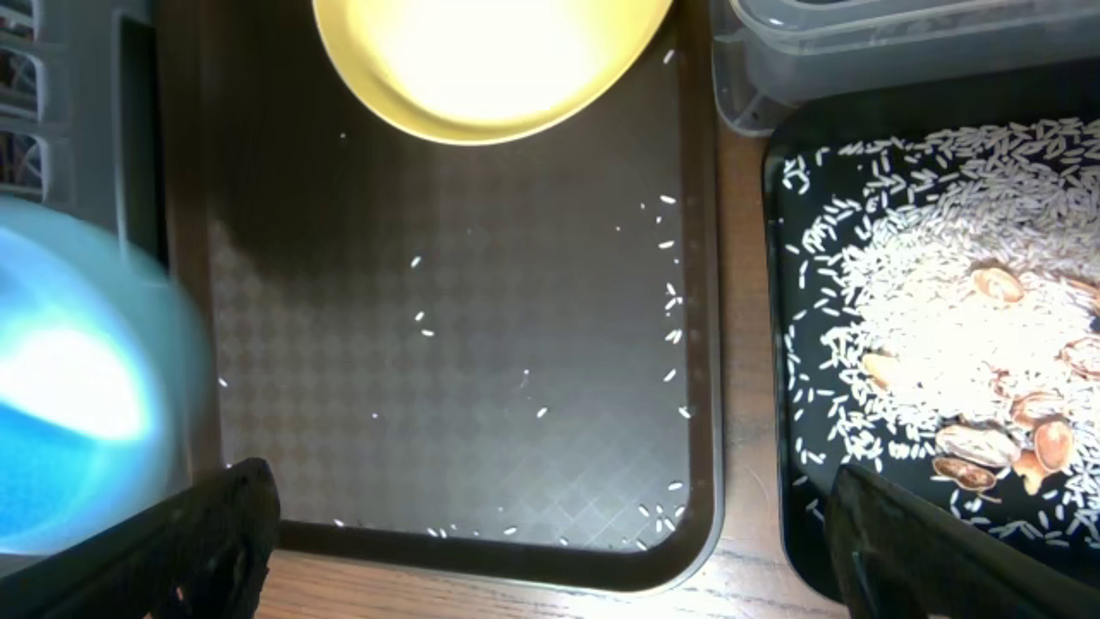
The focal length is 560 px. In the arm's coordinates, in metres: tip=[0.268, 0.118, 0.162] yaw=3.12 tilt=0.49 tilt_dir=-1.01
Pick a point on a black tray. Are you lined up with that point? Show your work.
Black tray: pixel (391, 422)
Where the gripper would land: (650, 374)
Error right in the picture ≈ -0.136 m
Error up in the picture ≈ -0.031 m
Picture right, in the arm's axes = (cos(yaw), sin(yaw)) = (cos(3.12), sin(3.12)) = (-1.000, 0.022)
Picture up, in the arm's axes = (-sin(yaw), cos(yaw)) = (-0.022, -1.000)
Move = error right * picture right + error up * picture up = -0.136 * (-1.000, 0.022) + (-0.031) * (-0.022, -1.000) = (0.137, 0.028) m
New position = tip + move = (0.268, 0.118) + (0.137, 0.028) = (0.405, 0.146) m
Length of the move = sqrt(0.137^2 + 0.028^2) = 0.140 m
Lined up (within 0.02 m)? 0.140 >= 0.02, so no
